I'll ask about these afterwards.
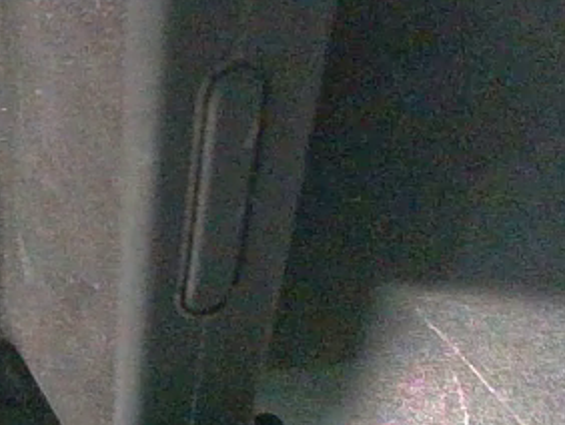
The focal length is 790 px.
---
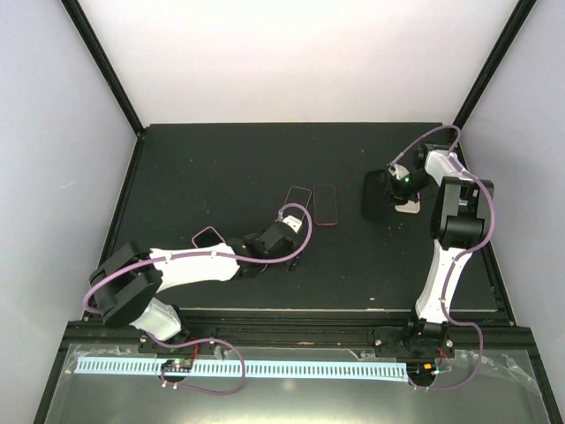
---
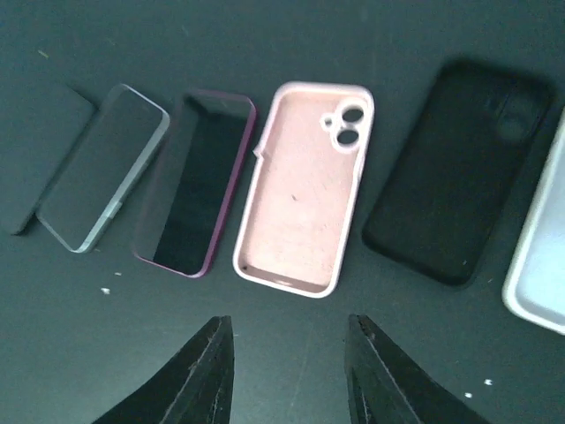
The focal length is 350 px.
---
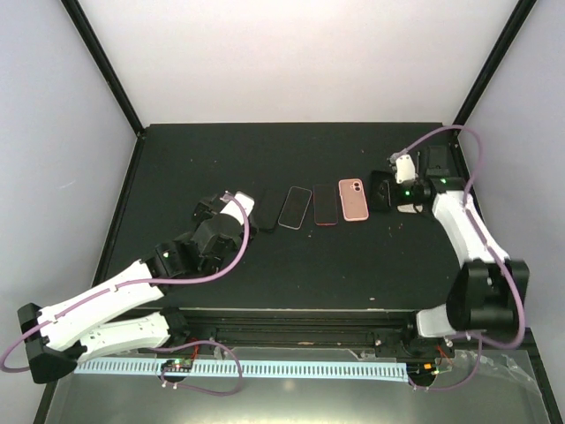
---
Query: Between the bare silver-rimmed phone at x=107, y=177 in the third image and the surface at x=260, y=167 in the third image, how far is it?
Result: Around 14.1 cm, point to point.
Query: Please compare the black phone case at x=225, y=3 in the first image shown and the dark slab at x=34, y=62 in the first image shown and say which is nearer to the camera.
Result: The black phone case, it seems.
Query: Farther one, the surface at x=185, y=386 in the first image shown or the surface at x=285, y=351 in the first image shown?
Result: The surface at x=285, y=351 in the first image shown is the farther one.
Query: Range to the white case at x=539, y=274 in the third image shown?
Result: It's roughly 20.1 cm from the lens.
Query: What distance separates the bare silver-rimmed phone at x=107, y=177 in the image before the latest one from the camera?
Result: I'd estimate 30.0 cm.
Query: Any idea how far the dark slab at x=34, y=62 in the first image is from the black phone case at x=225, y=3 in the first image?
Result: I'd say 8.1 cm.
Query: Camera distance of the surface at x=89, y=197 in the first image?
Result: Approximately 12.2 cm.
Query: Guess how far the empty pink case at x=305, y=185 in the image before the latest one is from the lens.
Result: Its depth is about 25.3 cm.
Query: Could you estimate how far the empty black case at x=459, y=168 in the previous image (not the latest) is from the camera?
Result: The depth is 22.5 cm.
